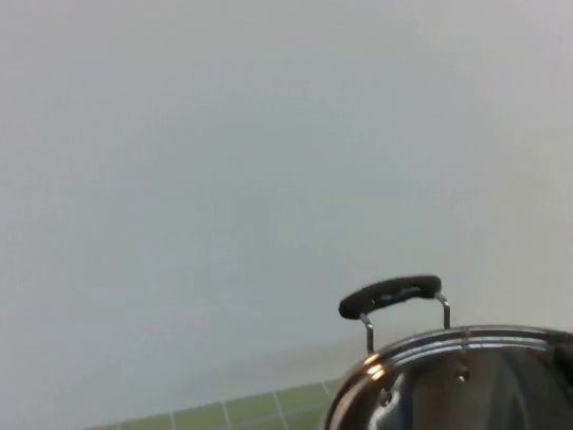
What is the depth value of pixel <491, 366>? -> 453 mm.
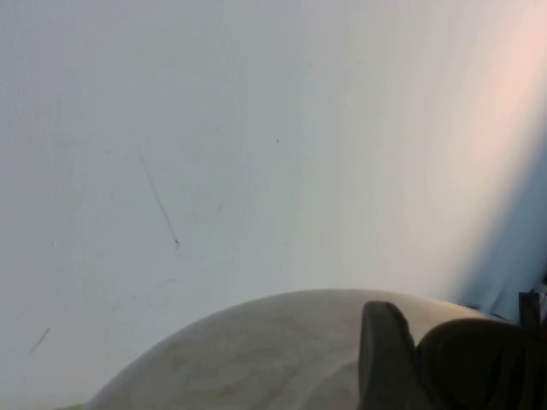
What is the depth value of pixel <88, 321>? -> 494 mm.
